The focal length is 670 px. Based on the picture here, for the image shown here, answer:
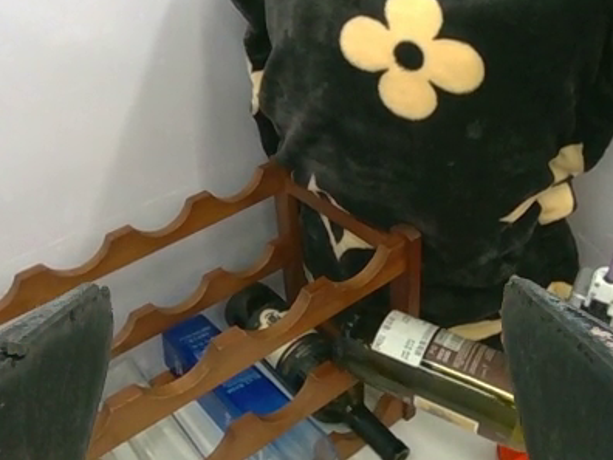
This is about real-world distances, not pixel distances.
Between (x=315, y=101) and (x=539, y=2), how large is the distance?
0.664ft

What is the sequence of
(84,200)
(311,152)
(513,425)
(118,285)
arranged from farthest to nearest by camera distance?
(118,285) → (84,200) → (311,152) → (513,425)

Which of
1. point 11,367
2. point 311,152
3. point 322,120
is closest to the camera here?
point 11,367

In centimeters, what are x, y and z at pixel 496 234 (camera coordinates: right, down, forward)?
(18.8, 0.4, 65.9)

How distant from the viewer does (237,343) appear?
558mm

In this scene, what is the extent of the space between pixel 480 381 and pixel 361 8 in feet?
1.07

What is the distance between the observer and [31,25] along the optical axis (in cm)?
62.0

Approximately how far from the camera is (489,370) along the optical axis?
57.0cm

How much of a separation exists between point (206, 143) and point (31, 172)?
0.20 m

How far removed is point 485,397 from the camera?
56.3cm

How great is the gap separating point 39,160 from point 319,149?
0.29 meters

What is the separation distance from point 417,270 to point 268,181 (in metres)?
0.21

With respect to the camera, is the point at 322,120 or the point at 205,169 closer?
the point at 322,120

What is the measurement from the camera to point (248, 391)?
73.3cm

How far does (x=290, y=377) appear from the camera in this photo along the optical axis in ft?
2.57

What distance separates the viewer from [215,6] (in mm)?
729

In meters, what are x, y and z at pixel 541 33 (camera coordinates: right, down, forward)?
(0.176, -0.148, 0.495)

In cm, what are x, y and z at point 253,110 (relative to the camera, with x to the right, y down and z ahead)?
(-6.2, -13.9, 77.7)

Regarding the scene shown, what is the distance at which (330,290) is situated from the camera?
60.6 cm

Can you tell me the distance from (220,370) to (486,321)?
348 millimetres

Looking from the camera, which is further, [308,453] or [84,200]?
[84,200]

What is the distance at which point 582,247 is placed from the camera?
0.83 meters

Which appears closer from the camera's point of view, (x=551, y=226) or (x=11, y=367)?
(x=11, y=367)
